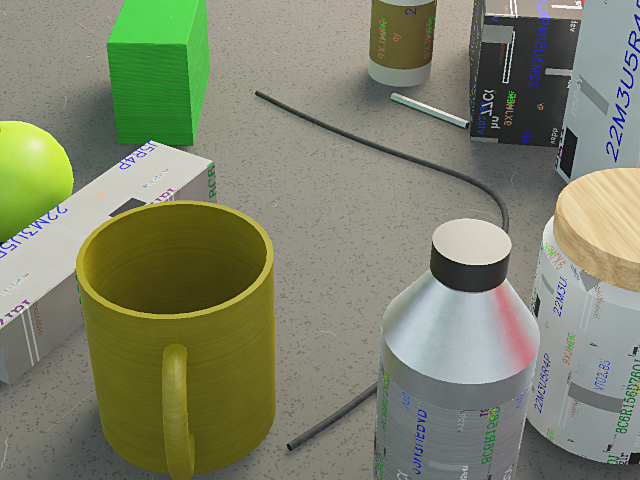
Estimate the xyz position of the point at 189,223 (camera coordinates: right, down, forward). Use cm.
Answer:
(-6.4, -0.8, 49.3)

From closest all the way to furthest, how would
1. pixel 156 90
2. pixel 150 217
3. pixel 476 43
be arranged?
pixel 150 217 < pixel 156 90 < pixel 476 43

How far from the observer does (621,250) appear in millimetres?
422

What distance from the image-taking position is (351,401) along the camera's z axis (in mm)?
510

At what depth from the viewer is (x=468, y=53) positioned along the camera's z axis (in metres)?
0.845

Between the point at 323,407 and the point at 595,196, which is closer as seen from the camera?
the point at 595,196

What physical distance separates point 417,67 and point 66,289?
36.6cm

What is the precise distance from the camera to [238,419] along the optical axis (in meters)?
0.467

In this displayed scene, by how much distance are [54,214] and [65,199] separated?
0.097ft

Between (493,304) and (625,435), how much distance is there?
0.128 m

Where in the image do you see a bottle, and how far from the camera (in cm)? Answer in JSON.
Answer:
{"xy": [455, 364], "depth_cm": 38.4}

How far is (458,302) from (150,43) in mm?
368

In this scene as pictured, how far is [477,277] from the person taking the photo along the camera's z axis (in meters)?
0.375

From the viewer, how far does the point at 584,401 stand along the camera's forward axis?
1.512ft

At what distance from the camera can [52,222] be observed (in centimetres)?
57.3

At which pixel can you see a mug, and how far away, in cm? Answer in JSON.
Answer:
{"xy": [205, 344], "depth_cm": 43.0}

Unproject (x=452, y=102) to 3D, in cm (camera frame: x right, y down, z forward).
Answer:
(10.2, -10.6, 77.6)

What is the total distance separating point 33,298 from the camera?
518 millimetres

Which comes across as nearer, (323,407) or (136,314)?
(136,314)
